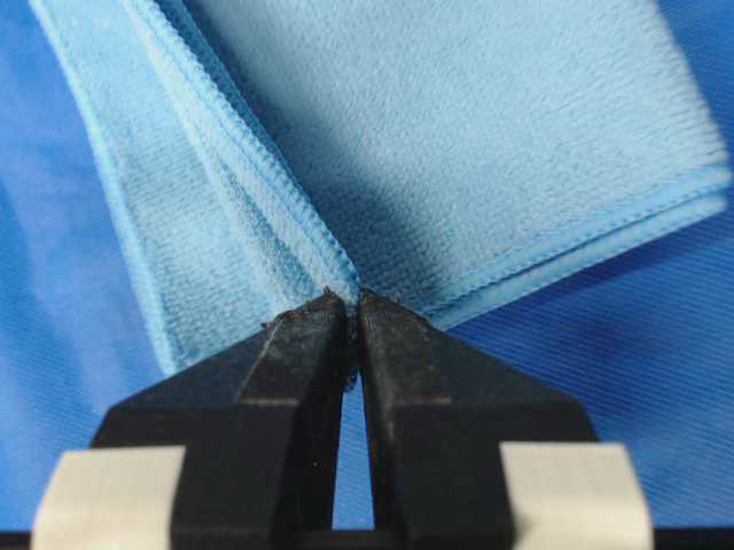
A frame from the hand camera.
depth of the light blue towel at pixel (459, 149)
~6.9 inches

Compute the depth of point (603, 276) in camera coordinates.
~6.9 inches

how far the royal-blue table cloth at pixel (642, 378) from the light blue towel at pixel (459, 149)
~2.7 inches

